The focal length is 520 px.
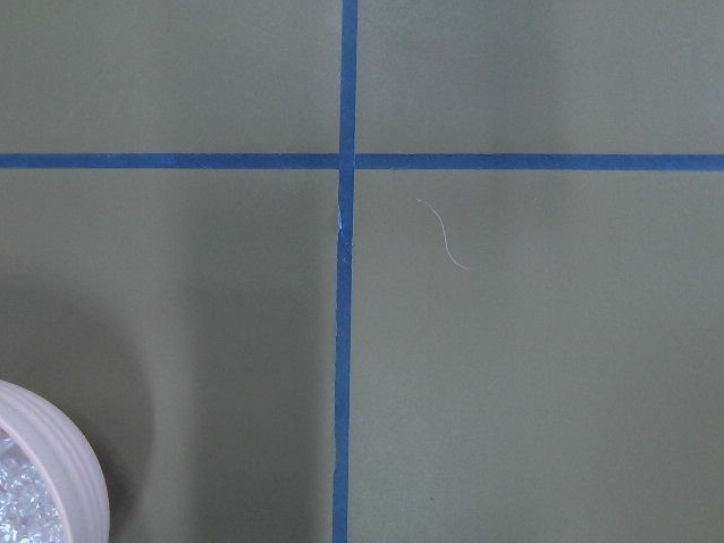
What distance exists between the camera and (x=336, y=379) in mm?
352

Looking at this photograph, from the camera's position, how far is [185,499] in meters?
0.362

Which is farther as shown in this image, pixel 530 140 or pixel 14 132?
pixel 14 132

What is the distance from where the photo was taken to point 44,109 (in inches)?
14.22

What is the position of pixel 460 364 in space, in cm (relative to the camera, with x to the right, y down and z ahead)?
(6.5, 6.1, 34.6)

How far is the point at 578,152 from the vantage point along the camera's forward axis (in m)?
0.336

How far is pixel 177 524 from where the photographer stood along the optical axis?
1.189 feet

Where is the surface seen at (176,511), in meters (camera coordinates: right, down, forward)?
(-0.128, 0.166, 0.362)

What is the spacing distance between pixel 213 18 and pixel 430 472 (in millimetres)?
335

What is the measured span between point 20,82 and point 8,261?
0.125 metres

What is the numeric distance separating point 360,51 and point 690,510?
0.368 meters

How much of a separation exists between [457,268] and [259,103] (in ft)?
0.563

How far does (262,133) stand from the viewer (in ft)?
1.151

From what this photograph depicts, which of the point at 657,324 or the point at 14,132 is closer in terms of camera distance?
the point at 657,324

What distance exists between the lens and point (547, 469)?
34.4cm

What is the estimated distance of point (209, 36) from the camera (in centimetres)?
35.1

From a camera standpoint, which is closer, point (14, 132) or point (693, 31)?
point (693, 31)

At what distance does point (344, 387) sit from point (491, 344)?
0.334 feet

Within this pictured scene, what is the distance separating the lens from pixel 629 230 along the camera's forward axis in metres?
0.335

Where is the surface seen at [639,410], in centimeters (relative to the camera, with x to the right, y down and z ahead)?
(17.9, 9.0, 33.9)

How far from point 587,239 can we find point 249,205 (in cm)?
22.3
